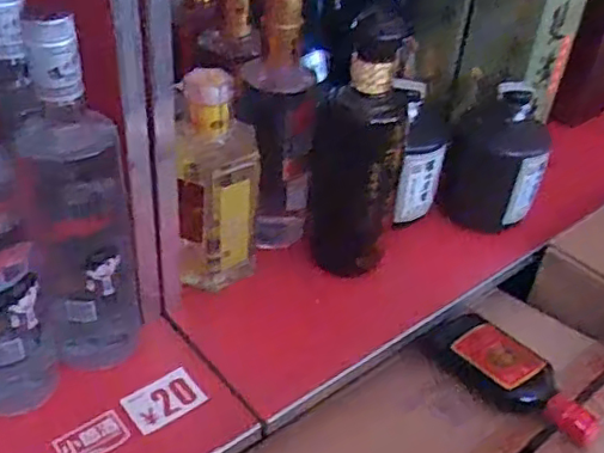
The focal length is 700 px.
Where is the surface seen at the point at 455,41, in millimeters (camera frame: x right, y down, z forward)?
(172, -208, 783)

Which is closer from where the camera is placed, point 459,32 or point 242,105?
point 242,105

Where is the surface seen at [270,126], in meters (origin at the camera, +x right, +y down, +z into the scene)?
(-0.028, -0.092, 0.640)

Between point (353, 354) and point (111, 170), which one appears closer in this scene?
point (111, 170)

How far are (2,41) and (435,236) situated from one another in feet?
1.625

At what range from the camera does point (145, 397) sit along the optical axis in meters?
0.554

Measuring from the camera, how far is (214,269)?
63.2 centimetres

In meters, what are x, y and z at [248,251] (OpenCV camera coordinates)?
(-0.049, 0.023, 0.643)

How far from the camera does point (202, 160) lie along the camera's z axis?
0.583 metres

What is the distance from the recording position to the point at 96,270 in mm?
506

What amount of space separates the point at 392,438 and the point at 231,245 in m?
0.228

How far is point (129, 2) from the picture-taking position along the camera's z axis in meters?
0.446

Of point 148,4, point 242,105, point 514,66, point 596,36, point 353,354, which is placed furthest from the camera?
point 596,36

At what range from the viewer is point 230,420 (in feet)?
1.822

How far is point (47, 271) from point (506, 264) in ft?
1.575

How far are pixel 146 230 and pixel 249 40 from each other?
22.0cm

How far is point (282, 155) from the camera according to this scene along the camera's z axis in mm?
647

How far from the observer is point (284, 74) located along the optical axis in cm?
61.6

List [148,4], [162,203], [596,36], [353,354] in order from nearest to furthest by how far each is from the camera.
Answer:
[148,4] < [162,203] < [353,354] < [596,36]

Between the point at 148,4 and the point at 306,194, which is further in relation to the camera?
the point at 306,194

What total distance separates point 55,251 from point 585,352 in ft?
1.654

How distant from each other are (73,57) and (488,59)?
48.1cm

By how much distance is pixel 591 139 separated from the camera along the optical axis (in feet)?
3.513
